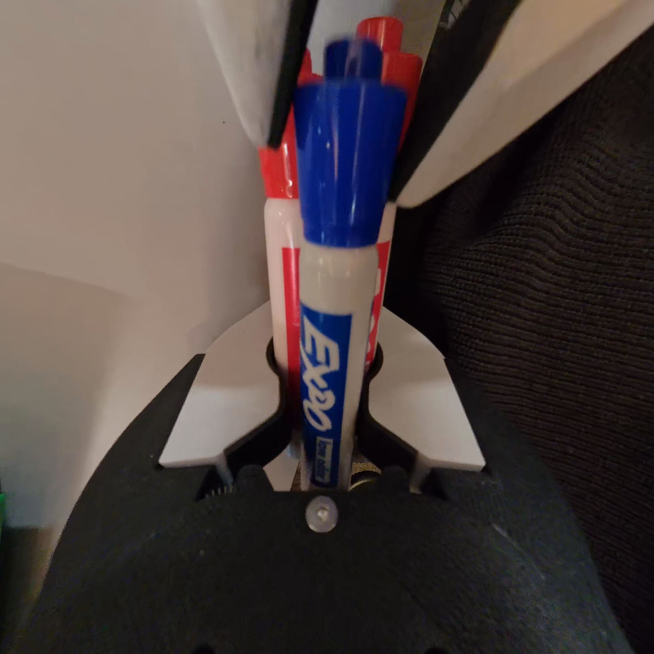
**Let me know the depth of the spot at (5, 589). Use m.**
Roughly 0.133 metres

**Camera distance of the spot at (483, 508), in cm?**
Roughly 5.4 centimetres

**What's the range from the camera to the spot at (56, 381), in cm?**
Roughly 12.4 centimetres

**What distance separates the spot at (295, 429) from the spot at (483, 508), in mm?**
Roughly 58 millimetres

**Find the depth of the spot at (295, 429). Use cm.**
Roughly 9.5 centimetres

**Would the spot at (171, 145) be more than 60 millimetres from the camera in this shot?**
Yes

